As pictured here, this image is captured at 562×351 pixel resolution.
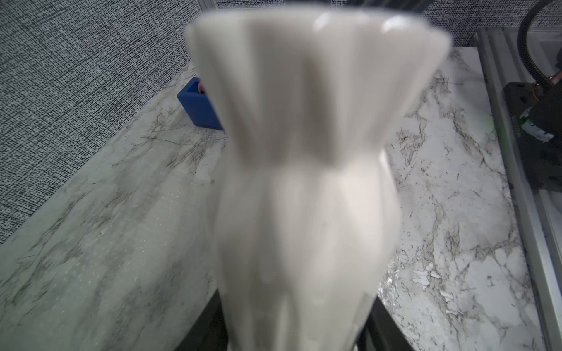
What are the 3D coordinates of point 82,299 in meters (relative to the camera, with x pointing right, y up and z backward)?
(-0.250, -0.138, -0.239)

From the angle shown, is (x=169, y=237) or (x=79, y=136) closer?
(x=169, y=237)

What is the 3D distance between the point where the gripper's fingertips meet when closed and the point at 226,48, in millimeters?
94

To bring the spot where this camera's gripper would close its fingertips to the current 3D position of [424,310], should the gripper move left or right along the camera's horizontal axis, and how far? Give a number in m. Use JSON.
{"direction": "right", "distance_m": 0.138}

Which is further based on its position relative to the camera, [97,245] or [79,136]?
[79,136]

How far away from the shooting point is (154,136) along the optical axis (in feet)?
1.256

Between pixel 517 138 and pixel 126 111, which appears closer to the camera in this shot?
pixel 517 138

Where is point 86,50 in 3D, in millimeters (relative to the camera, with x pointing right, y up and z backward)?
(-377, 226, -370)

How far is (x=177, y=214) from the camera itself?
28.5 centimetres

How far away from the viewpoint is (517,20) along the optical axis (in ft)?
1.379

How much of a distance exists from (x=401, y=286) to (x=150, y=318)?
10.98 inches

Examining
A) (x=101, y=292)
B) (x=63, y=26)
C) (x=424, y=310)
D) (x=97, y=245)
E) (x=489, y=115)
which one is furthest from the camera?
(x=63, y=26)

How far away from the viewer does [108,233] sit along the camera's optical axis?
0.925ft

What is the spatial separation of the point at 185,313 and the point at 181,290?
2.4 centimetres

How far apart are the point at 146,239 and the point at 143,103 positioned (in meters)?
0.344

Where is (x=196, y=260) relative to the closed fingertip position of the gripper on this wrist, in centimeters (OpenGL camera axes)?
(-11.3, -4.7, -15.3)

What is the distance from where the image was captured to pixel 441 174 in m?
0.271

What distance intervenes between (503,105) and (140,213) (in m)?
0.592

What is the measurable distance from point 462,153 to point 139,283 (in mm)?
465

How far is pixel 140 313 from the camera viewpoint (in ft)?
0.735

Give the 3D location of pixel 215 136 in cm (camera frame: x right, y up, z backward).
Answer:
(-13.0, 7.2, -36.0)

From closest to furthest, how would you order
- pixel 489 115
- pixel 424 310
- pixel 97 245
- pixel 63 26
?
pixel 424 310 < pixel 97 245 < pixel 489 115 < pixel 63 26

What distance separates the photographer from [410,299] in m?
0.202

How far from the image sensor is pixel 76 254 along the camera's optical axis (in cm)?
27.0

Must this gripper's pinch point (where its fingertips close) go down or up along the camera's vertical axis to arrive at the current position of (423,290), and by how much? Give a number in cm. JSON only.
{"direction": "down", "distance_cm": 5.9}

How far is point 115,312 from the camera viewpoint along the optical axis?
0.228 m

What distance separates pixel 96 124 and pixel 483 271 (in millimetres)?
654
